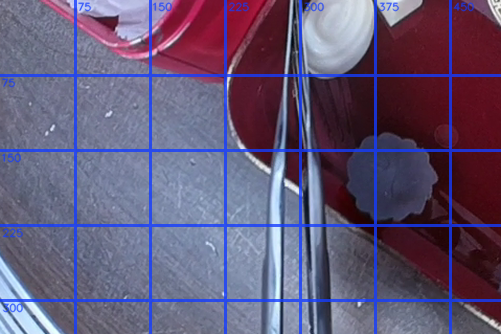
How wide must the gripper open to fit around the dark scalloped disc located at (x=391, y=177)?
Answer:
around 0.028 m
